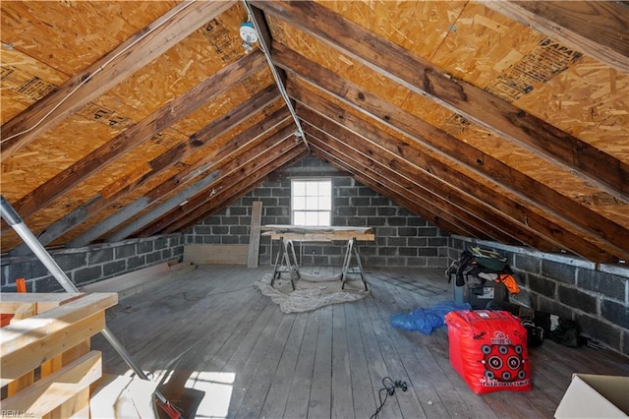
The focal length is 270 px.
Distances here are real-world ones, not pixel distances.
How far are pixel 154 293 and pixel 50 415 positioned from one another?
3.91m

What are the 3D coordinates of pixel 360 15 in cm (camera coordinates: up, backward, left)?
(102, -144, -24)

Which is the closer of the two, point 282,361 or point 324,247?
point 282,361

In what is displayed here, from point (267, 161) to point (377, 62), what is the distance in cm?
372

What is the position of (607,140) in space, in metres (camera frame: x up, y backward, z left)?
(0.34, -1.35, -1.46)

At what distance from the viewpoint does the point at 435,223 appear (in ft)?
19.7

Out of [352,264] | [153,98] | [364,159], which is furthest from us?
[352,264]

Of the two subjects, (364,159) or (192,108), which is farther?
(364,159)

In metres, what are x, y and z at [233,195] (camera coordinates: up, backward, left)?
(0.32, -6.21, 1.84)

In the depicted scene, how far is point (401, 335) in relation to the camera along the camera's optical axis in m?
2.94

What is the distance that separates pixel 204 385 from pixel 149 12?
248 centimetres

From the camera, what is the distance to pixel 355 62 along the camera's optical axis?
1878mm

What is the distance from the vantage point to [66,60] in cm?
151

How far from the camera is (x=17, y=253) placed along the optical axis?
3158 millimetres

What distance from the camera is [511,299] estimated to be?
3.99 meters

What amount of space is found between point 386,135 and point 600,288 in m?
2.62

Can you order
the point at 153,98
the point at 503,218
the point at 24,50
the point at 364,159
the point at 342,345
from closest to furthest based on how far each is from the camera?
the point at 24,50
the point at 153,98
the point at 342,345
the point at 503,218
the point at 364,159

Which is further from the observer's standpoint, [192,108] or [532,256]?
[532,256]

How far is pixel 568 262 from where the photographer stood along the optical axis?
3053 millimetres

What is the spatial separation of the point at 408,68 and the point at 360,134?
1.34 meters

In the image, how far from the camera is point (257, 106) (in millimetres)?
2971

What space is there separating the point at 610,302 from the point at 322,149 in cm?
447

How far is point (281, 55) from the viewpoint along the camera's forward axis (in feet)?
7.43
